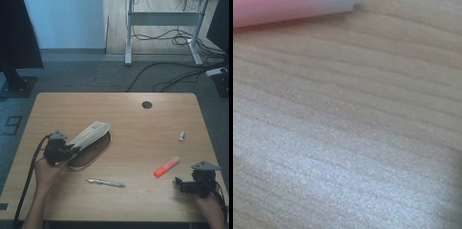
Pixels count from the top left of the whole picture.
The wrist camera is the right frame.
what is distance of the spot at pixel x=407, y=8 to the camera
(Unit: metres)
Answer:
0.134 metres from the camera.
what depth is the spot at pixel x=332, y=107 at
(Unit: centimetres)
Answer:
I'd estimate 11.1 centimetres.
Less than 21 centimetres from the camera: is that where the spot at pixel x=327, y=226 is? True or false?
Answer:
true
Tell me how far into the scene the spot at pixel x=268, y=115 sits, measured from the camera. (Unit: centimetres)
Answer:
I'd say 10.6 centimetres.
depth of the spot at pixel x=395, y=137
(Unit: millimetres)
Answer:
109 millimetres.
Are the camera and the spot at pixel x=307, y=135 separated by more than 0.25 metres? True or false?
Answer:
false
